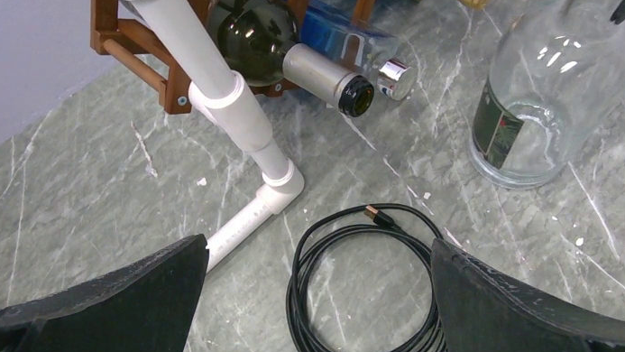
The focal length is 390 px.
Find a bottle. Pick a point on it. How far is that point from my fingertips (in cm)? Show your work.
Where the fingertips would meet: at (317, 246), depth ~ 14.9 cm
Bottle: at (561, 69), depth ~ 25.0 cm
Forward = object depth - fingertip depth = 25.0 - 14.9 = 10.1 cm
Right of the fingertips ~ 15.4 cm
Down from the fingertips ~ -10.2 cm
Straight-line distance = sqrt(forward**2 + right**2 + down**2) = sqrt(10.1**2 + 15.4**2 + (-10.2)**2) = 21.1 cm
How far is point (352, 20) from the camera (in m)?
0.395
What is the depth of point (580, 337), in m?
0.060
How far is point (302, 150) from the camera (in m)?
0.449
